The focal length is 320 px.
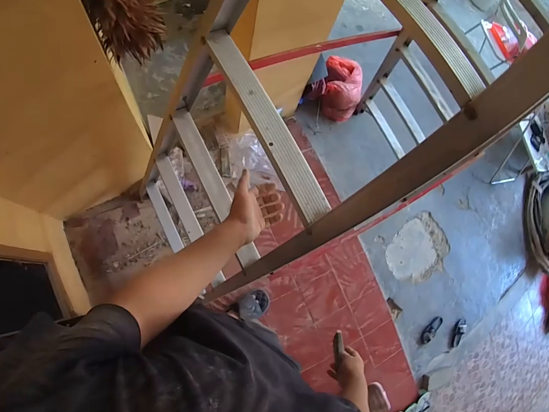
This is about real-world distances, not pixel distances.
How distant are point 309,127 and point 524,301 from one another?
218.3cm

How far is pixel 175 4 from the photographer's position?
5.512 feet

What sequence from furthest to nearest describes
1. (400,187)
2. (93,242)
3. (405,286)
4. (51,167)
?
(405,286), (93,242), (51,167), (400,187)

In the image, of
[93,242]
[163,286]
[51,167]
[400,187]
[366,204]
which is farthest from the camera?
[93,242]

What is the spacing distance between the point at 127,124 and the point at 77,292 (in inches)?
31.80

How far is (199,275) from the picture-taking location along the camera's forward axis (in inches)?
18.23

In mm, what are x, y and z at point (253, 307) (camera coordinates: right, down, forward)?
(-88, 457, 1373)

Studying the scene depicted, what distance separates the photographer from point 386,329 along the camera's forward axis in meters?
1.551

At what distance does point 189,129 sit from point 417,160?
1.977ft

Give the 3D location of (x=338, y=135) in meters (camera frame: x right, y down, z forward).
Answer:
(0.374, -0.406, 1.790)

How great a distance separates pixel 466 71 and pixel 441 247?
1806mm

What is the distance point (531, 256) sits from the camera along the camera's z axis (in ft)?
6.076

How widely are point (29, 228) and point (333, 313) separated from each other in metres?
1.445

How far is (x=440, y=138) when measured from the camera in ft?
0.840

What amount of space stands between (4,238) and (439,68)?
118.7 centimetres

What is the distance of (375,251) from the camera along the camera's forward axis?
165.7 centimetres

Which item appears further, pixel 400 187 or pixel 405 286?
pixel 405 286

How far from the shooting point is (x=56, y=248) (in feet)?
3.940

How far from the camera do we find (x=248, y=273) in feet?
2.323

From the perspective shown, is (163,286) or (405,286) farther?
(405,286)

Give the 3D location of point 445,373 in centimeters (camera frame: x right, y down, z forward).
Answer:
(109.8, 102.7, 155.7)

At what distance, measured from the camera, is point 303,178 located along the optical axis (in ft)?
1.580
